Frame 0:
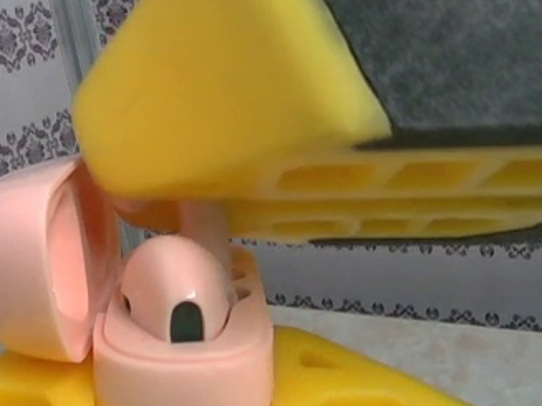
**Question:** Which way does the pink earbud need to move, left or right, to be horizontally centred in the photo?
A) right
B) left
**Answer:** A) right

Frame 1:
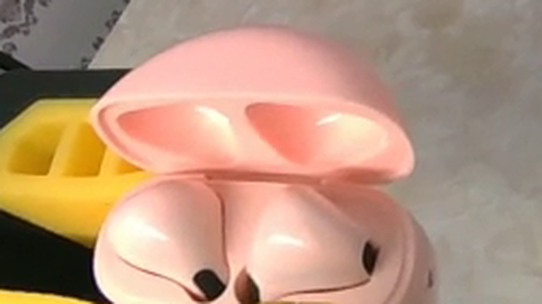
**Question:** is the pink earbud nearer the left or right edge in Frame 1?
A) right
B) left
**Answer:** B) left

